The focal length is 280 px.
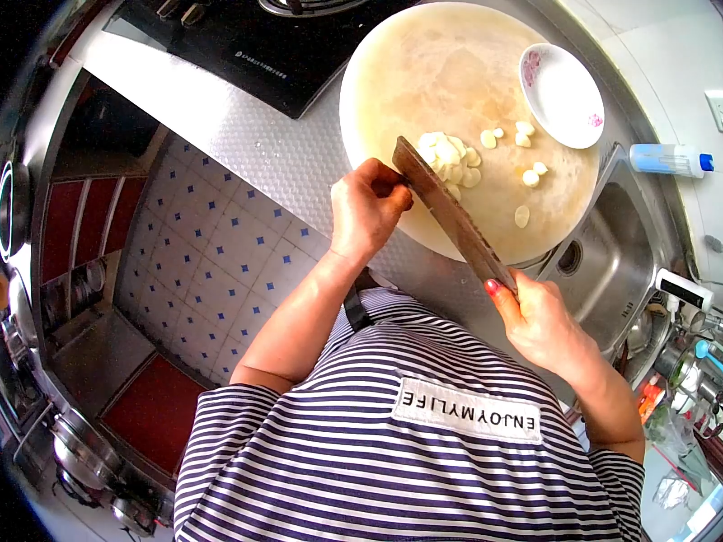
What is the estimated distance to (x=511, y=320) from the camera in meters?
0.23

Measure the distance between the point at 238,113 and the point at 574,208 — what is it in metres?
0.53

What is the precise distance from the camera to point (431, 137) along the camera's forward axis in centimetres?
30.8

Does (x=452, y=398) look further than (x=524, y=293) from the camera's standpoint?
No

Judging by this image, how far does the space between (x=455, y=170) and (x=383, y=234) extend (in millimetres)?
132

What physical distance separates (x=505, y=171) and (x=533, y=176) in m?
0.04

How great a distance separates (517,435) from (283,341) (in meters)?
0.24

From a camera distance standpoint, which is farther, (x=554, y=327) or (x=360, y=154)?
(x=360, y=154)

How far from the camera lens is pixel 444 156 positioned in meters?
0.31

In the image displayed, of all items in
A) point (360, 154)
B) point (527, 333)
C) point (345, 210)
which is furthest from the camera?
point (360, 154)

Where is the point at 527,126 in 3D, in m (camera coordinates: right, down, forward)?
(0.227, -0.209, 0.300)

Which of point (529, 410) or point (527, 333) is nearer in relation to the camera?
point (529, 410)

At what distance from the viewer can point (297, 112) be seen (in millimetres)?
329

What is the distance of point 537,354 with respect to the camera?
0.685 ft

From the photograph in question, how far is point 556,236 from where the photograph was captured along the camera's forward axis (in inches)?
13.78

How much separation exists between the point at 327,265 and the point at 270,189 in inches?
6.21

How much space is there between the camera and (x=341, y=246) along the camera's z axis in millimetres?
280

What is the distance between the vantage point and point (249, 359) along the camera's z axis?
0.28 m

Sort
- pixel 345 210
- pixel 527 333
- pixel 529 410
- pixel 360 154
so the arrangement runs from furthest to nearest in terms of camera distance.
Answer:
pixel 360 154 > pixel 345 210 > pixel 527 333 > pixel 529 410

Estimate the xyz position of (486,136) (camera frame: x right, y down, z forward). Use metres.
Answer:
(0.162, -0.183, 0.314)

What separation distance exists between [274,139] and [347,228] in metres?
0.19

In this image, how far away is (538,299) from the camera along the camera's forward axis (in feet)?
0.69

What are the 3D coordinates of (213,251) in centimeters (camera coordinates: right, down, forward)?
(-72.1, -10.0, 120.6)
